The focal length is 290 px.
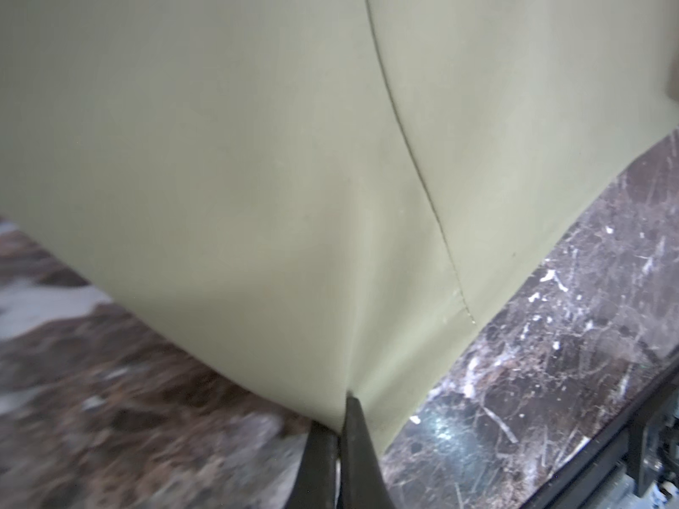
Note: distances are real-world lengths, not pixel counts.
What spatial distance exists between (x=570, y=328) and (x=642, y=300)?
113 millimetres

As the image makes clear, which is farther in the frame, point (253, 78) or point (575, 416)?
point (575, 416)

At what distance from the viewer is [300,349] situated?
9.1cm

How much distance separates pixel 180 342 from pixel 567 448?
252 millimetres

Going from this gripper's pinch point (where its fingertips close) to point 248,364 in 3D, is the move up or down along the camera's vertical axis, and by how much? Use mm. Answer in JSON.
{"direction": "up", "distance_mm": 20}

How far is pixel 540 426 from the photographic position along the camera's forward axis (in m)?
0.173

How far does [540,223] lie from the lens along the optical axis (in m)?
0.148

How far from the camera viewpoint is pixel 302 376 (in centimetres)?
9.2

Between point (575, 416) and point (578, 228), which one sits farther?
point (575, 416)

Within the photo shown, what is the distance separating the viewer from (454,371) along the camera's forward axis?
5.08 inches

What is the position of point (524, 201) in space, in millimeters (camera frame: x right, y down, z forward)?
(87, -23, 135)

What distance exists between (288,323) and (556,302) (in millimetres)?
162

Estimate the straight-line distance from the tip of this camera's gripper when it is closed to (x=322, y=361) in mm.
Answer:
18

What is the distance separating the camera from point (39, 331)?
6.1 cm

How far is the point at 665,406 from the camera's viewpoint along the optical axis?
0.835 ft

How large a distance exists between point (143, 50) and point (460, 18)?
9.7 centimetres

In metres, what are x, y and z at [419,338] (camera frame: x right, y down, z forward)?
(0.032, 0.032, 0.115)

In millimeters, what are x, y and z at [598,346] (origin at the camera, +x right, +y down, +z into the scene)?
(180, 60, 200)

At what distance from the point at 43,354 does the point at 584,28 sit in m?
0.225

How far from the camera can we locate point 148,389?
2.84 inches

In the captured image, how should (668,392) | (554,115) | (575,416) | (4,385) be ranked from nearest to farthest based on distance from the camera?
(4,385)
(554,115)
(575,416)
(668,392)

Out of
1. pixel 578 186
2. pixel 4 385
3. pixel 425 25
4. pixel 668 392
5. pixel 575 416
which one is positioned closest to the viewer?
pixel 4 385

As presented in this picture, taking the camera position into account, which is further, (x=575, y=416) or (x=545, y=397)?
(x=575, y=416)

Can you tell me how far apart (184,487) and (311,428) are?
0.039 meters

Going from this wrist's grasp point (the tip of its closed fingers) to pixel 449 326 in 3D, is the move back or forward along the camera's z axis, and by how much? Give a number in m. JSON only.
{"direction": "forward", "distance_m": 0.030}

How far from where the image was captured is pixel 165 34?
0.214ft

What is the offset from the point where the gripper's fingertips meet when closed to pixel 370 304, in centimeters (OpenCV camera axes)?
(1.3, -3.5, 0.6)
